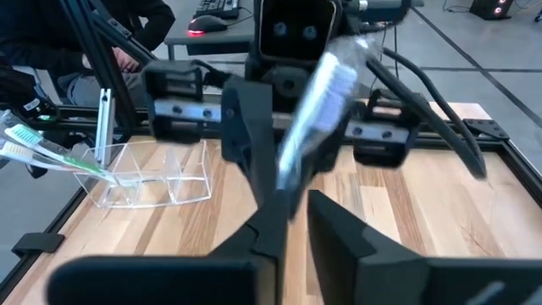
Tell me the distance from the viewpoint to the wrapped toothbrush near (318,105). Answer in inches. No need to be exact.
5 inches
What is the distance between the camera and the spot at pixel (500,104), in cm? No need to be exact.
225 centimetres
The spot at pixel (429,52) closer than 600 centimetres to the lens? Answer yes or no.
Yes
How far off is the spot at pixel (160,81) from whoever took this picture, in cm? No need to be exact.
18 centimetres
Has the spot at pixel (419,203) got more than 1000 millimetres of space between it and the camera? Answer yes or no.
No
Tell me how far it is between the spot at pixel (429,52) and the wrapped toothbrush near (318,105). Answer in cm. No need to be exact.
361 centimetres
